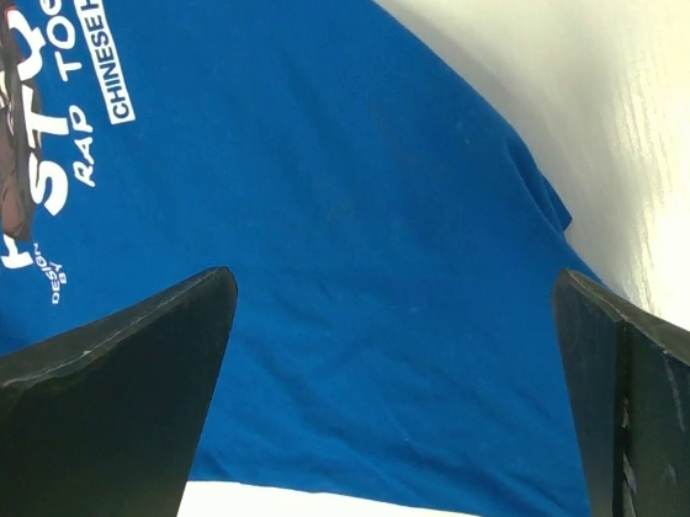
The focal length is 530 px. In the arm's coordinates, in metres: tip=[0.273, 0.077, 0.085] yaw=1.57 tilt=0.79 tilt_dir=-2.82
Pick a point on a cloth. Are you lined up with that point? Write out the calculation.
Cloth: at (359, 272)
Going straight down, the gripper lands at: (447, 240)
Gap right in the image ≈ -0.040 m
Gap up in the image ≈ -0.016 m
Image right, in the arm's axes = (cos(yaw), sin(yaw)) = (cos(1.57), sin(1.57)) = (0.001, 1.000)
Image up, in the arm's axes = (-sin(yaw), cos(yaw)) = (-1.000, 0.001)
Move = gap right × image right + gap up × image up = -0.040 × (0.001, 1.000) + (-0.016) × (-1.000, 0.001) = (0.016, -0.040) m
Goal = tip + move = (0.273, 0.077) + (0.016, -0.040) = (0.289, 0.037) m
Length of the move = √(0.016² + (-0.040)²) = 0.043 m
Lined up (within 0.02 m)? 0.043 ≥ 0.02, so no
